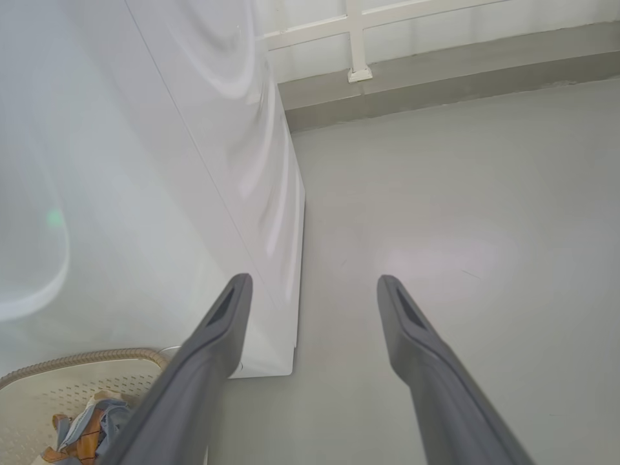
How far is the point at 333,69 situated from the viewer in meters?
0.983

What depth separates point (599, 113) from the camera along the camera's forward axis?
68.8 cm

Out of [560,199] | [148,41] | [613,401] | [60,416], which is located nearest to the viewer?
[148,41]

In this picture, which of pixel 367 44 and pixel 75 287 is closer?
pixel 75 287

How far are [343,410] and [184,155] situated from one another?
1.133 ft

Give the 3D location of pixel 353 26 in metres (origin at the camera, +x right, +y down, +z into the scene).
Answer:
(0.115, -0.544, 0.834)

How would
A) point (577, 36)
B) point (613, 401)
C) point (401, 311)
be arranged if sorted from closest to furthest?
point (401, 311)
point (613, 401)
point (577, 36)

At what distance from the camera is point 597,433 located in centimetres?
31.7

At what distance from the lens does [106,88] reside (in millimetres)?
156

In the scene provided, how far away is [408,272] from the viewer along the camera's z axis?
1.680 feet

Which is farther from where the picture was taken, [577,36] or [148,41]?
[577,36]

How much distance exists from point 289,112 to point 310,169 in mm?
231

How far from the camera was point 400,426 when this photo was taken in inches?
14.28

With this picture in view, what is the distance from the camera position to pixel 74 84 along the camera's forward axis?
0.152 meters

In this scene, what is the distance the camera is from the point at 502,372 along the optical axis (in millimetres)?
379

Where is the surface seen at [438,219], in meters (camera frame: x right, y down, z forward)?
(0.232, -0.022, 0.579)

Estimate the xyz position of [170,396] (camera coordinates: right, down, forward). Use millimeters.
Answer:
(-28, 33, 63)

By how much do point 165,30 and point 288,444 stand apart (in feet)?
1.397

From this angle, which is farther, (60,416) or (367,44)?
(367,44)

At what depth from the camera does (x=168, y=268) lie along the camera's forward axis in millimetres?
253

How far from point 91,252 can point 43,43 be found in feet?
0.501

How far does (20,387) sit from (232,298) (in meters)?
0.473

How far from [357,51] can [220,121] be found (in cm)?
75.7
